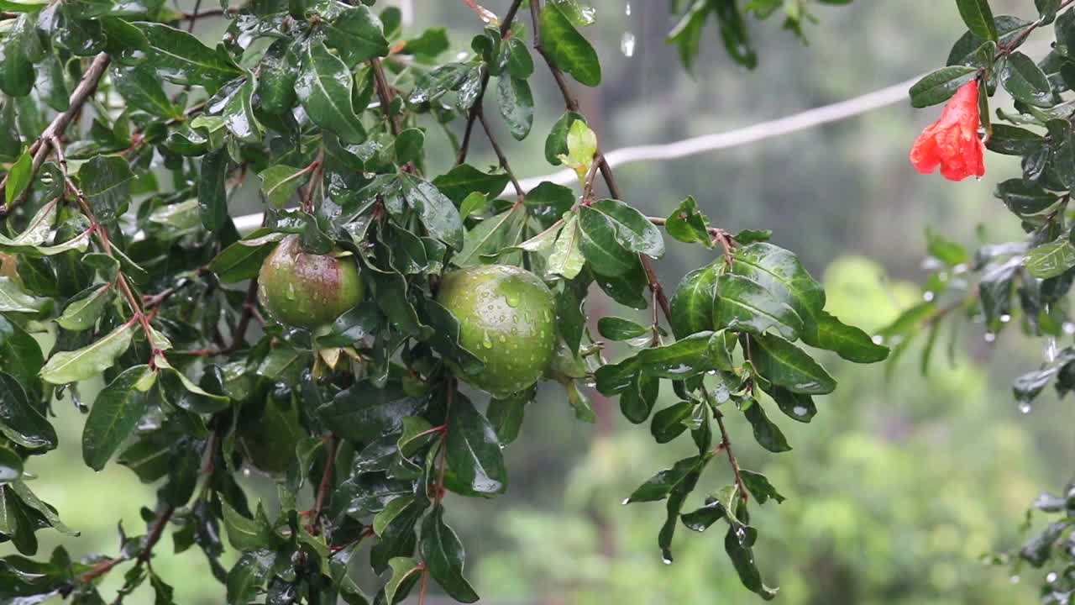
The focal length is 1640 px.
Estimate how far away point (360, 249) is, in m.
0.85
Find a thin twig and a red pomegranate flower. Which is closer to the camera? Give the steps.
Thin twig: pixel (323, 486), depth ~ 95.8 cm
Red pomegranate flower: pixel (952, 139), depth ~ 86.5 cm
Compare the depths: 86.5 < 95.8
Answer: red pomegranate flower
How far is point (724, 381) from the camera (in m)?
0.84
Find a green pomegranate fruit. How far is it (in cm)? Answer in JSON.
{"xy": [502, 324], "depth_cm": 87.5}
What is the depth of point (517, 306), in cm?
88.2
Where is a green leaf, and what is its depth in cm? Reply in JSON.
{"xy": [115, 414], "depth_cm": 85.5}
